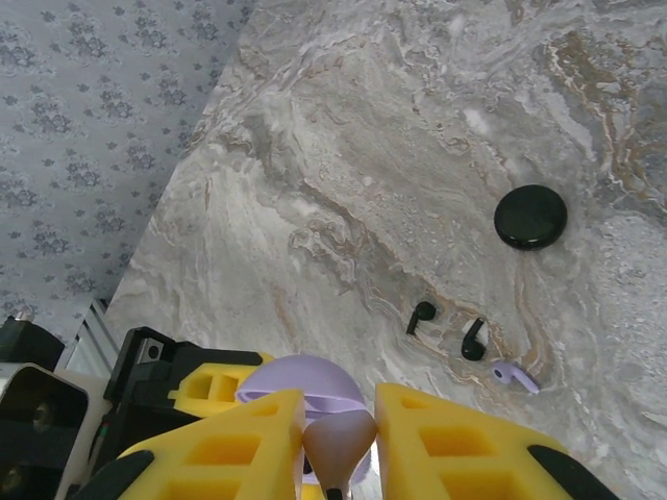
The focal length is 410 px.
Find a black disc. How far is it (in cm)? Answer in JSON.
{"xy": [532, 214], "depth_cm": 29.0}
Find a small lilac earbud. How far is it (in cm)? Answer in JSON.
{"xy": [505, 370], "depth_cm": 28.5}
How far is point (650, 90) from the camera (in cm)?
28.1
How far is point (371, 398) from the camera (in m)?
0.35
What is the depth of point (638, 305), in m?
0.26
